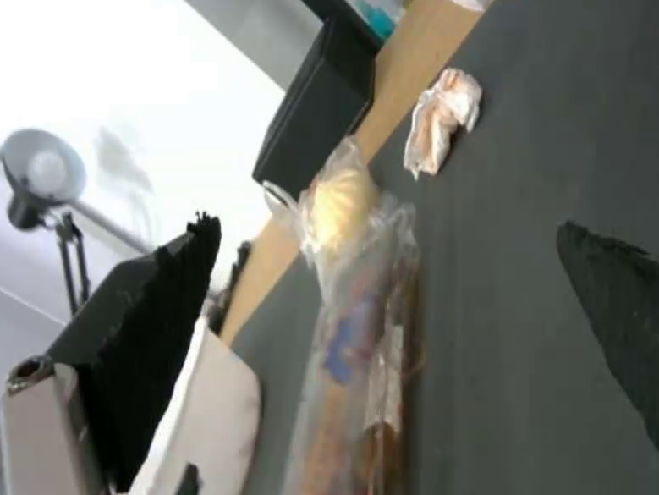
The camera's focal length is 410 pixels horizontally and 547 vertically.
Q: Checking: how far is the point at (545, 224) from my camera right now? Measure in m. Format: JSON
A: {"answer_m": 0.225}
Q: Find the distance between the point at (455, 437) and the camera. Measure in m. Format: JSON
A: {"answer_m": 0.226}
Q: If I drew a straight line from the point at (363, 50) to the point at (43, 60), how long would it be? Measure in m. Format: JSON
A: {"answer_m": 0.629}
Q: The point at (25, 98) vs the point at (363, 50), which is nearer the lens? Format: JSON
A: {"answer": "point at (363, 50)"}
Q: Please give distance of the point at (455, 437) from the point at (545, 224). Measure in m. Format: JSON
A: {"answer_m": 0.103}
Q: I want to know how far the point at (636, 143) is from the camera. Measure in m. Format: JSON
A: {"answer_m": 0.193}
Q: For this image, is the camera closer to the point at (627, 362) or not, when compared with the point at (43, 60)? Format: JSON
A: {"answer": true}
Q: Let me check the distance from the point at (25, 98) to the point at (636, 143). Measure in m. Format: JSON
A: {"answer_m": 1.061}
